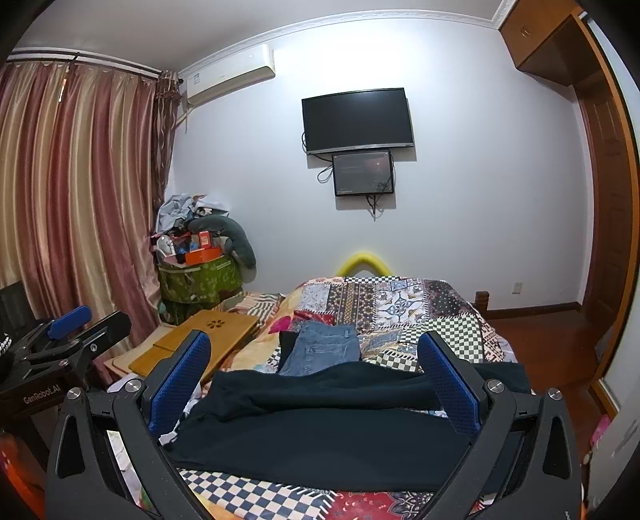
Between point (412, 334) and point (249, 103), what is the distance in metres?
1.961

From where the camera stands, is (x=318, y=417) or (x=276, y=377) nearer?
(x=318, y=417)

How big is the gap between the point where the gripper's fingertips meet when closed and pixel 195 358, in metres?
0.063

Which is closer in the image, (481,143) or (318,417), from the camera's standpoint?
(318,417)

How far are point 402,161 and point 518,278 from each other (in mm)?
1269

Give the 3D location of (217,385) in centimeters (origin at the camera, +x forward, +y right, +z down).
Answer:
(56.0, -25.1, 31.4)

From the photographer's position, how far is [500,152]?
1228 mm

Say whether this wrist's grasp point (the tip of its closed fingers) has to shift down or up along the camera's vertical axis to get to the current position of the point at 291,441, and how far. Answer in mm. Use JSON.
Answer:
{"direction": "down", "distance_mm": 249}

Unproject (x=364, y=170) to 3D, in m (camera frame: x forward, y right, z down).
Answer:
(1.496, 0.336, -0.616)

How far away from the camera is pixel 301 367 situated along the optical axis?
0.638 m

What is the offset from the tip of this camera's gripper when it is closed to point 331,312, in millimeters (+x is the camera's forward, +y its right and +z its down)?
(791, 69, 141)

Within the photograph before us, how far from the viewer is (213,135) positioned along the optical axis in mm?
1794

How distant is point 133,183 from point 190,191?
0.572 m

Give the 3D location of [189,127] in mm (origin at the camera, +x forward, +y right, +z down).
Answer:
(1834, -1147, -1280)

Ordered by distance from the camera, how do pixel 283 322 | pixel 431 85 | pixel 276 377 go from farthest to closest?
pixel 431 85 → pixel 283 322 → pixel 276 377

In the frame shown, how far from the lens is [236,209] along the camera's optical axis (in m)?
1.913

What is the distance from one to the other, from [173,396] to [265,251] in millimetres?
1896

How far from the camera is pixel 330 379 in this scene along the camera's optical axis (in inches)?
19.63

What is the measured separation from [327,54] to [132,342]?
255.7cm

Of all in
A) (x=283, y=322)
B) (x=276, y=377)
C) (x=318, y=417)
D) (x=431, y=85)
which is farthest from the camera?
(x=431, y=85)

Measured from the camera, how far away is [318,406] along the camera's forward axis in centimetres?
41.3

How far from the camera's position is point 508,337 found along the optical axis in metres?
1.256

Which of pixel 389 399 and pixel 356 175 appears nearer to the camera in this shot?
pixel 389 399

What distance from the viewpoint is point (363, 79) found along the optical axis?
1.361 meters

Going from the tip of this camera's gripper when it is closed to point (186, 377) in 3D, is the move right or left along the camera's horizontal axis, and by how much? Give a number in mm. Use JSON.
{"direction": "left", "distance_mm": 54}

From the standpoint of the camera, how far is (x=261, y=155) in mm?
1735

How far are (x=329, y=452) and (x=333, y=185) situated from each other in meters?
1.604
